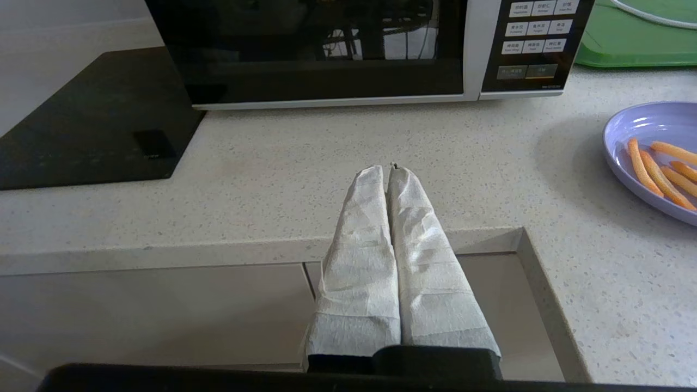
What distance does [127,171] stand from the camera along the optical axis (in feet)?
1.400

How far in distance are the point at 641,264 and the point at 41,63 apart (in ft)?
3.391

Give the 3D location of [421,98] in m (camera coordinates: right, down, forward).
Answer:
(0.093, -0.129, 0.456)

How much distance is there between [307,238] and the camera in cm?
33.6

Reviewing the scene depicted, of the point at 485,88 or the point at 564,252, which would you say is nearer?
the point at 564,252

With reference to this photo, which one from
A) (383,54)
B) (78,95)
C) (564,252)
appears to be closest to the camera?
(564,252)

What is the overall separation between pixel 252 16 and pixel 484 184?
31.9 cm

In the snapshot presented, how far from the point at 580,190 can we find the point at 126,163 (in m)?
0.522

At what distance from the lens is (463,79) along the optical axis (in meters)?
0.436

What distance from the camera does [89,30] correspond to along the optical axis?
0.800m

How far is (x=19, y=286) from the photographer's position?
41.3 centimetres

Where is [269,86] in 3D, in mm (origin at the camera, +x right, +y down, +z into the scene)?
(-106, -146, 459)

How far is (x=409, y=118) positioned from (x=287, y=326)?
12.51 inches

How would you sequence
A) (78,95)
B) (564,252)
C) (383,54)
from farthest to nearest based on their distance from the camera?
(78,95)
(383,54)
(564,252)

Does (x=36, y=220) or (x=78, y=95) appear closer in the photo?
(x=36, y=220)

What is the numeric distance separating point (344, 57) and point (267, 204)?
204 mm

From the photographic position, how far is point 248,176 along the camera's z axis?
0.395m

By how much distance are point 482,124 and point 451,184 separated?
117mm

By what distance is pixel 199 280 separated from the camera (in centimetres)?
38.9

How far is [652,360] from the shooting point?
0.238 m

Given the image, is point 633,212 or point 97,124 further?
point 97,124

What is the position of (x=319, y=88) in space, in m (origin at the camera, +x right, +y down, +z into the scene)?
(-0.039, -0.143, 0.457)

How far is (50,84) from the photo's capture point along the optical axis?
643 mm
